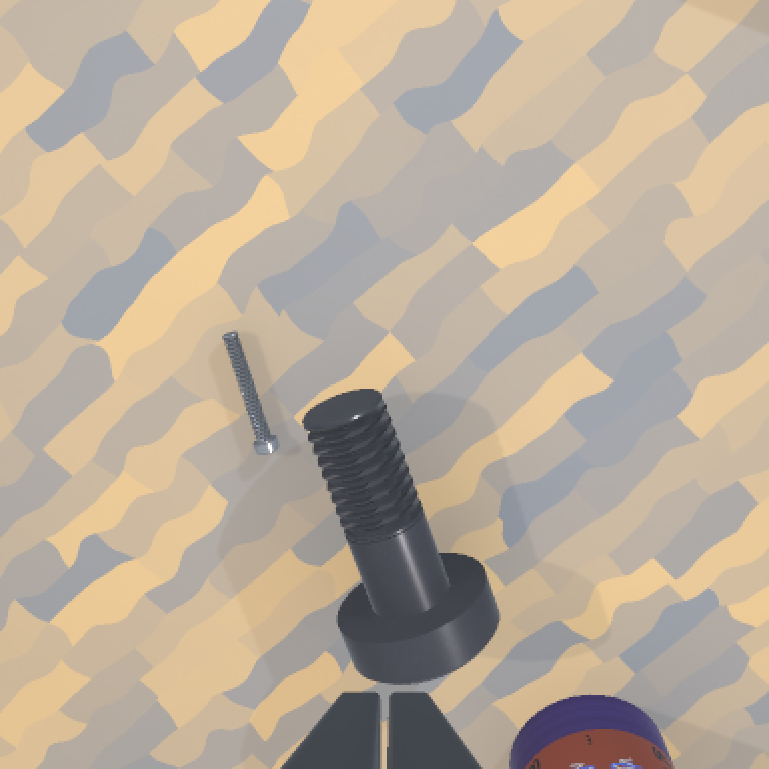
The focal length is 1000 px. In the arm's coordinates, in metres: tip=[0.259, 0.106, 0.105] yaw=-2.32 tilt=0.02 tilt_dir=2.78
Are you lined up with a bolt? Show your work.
Bolt: pixel (395, 553)
Going straight down, the gripper lands at: (391, 412)
Offset right in the image ≈ 0.001 m
Offset up in the image ≈ -0.023 m
Image right, in the arm's axes = (cos(yaw), sin(yaw)) = (cos(-2.32), sin(-2.32)) = (-0.681, -0.732)
Image up, in the arm's axes = (-sin(yaw), cos(yaw)) = (0.732, -0.681)
Move = offset right × image right + offset up × image up = 0.001 × (-0.681, -0.732) + (-0.023) × (0.732, -0.681) = (-0.018, 0.015) m
New position = tip + move = (0.259, 0.106) + (-0.018, 0.015) = (0.241, 0.121) m
Distance to move = √((-0.018)² + 0.015²) = 0.023 m
Lined up (within 0.02 m)? 0.023 ≥ 0.02, so no
